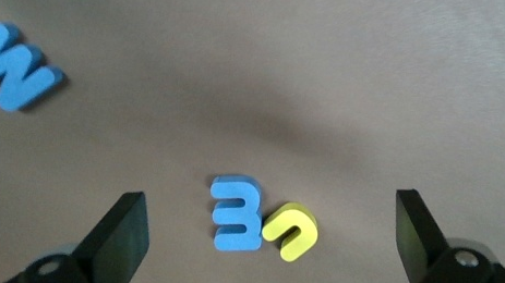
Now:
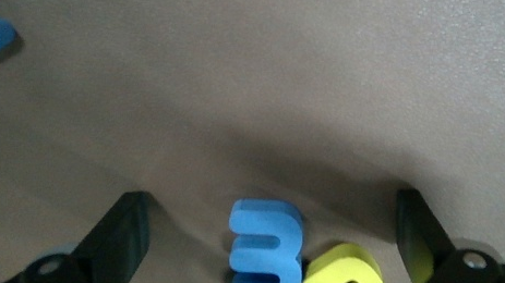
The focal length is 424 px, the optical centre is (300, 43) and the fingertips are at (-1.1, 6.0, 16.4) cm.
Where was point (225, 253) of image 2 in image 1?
[209, 212]
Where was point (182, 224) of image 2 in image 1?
[180, 194]
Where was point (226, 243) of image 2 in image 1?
[210, 206]
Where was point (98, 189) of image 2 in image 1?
[123, 176]
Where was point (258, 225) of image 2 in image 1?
[230, 192]
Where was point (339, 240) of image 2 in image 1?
[286, 200]
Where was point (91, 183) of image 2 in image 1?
[118, 172]
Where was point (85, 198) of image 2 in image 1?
[114, 182]
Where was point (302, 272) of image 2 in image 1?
[261, 222]
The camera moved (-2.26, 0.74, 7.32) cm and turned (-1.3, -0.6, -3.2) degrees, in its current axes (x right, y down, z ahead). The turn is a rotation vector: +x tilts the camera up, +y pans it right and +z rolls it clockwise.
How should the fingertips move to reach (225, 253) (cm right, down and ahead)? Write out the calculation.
In image 1: (209, 212)
Lens distortion: small
Without the rotation = (209, 212) rotated by (1.3, 0.6, 3.2) degrees = (205, 195)
Disparity in y = 195 - 253 = -58 px
Pixels from centre = 195 - 43 = 152 px
Depth = (focal length * move down - pixels from centre * move ahead) / disparity = (424 * 0.74 - 152 * 7.32) / (-58) = (313.76 - 1112.64) / (-58) = -798.88 / (-58) = 13.8 cm
Right of the camera = (x - centre x) * depth / focal length = (225 - 300) * 13.8 / 424 = -2.4 cm
Down from the camera = (y - centre y) * depth / focal length = (253 - 43) * 13.8 / 424 = 6.8 cm
Offset = (right, down, depth) - fingertips = (-2.4, 6.8, 13.8) - (-1.1, 6.0, 16.4) = (-1.3, 0.8, -2.6) cm
Between the fingers? maybe
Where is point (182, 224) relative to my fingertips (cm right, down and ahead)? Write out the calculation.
In image 1: (180, 194)
Lens distortion: small
Without the rotation = (180, 194) rotated by (1.3, 0.6, 3.2) degrees = (178, 176)
Disparity in y = 176 - 224 = -48 px
Pixels from centre = 176 - 43 = 133 px
Depth = (focal length * move down - pixels from centre * move ahead) / disparity = (424 * 0.74 - 133 * 7.32) / (-48) = (313.76 - 973.56) / (-48) = -659.8 / (-48) = 13.7 cm
Right of the camera = (x - centre x) * depth / focal length = (182 - 300) * 13.7 / 424 = -3.8 cm
Down from the camera = (y - centre y) * depth / focal length = (224 - 43) * 13.7 / 424 = 5.8 cm
Offset = (right, down, depth) - fingertips = (-3.8, 5.8, 13.7) - (-1.1, 6.0, 16.4) = (-2.7, -0.2, -2.7) cm
Between the fingers? maybe
